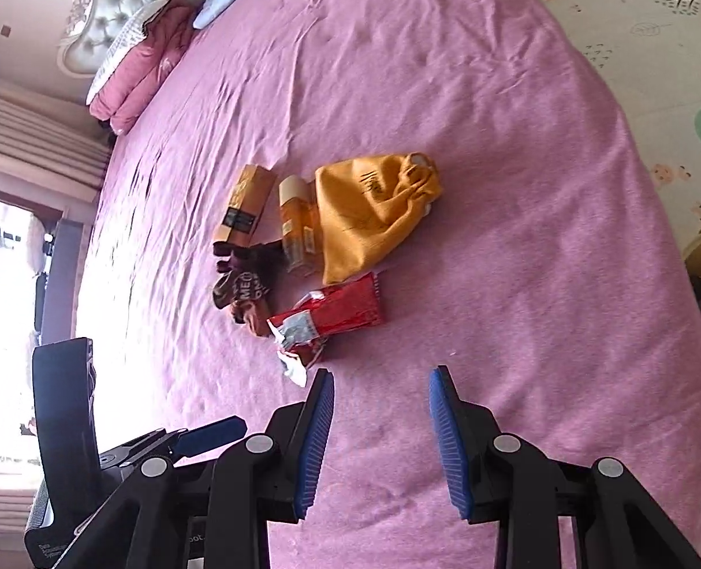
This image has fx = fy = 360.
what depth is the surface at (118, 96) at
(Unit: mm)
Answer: 1271 mm.
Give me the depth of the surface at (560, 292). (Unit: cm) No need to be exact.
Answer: 22 cm.
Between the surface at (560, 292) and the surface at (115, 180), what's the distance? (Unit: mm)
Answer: 1792 mm.
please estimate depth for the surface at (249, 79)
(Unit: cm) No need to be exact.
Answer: 62 cm.
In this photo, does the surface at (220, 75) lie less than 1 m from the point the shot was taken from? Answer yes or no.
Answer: Yes.
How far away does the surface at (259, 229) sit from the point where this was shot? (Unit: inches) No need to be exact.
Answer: 18 in.
